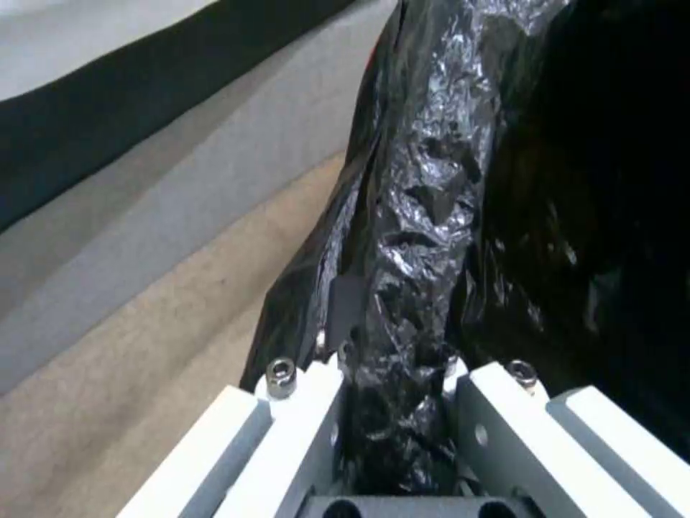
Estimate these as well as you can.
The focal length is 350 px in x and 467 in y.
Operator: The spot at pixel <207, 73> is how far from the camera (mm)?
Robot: 303
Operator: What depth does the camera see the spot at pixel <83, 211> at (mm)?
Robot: 324
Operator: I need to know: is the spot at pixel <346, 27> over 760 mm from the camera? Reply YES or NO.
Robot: NO.
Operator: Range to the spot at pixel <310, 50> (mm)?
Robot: 394
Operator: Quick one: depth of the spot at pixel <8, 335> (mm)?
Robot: 343
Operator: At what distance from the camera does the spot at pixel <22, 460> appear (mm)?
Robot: 347
